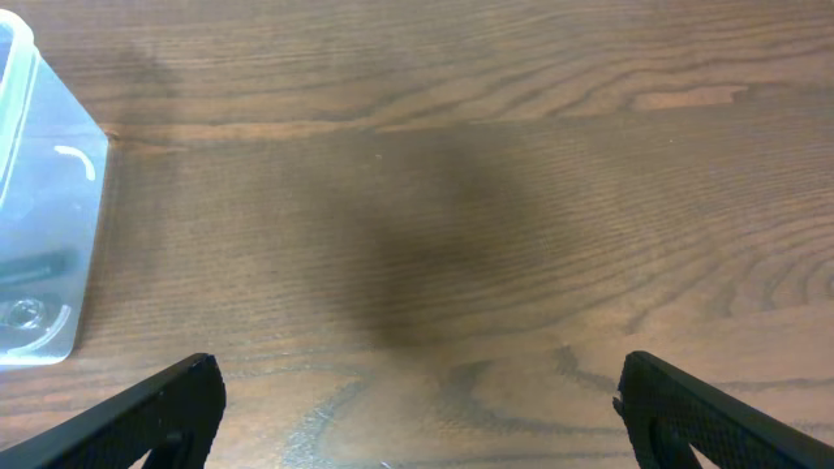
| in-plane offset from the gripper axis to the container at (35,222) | Left 251 mm, then down 38 mm. |
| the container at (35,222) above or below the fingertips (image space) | Above. |
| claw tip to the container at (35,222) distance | 312 mm. |
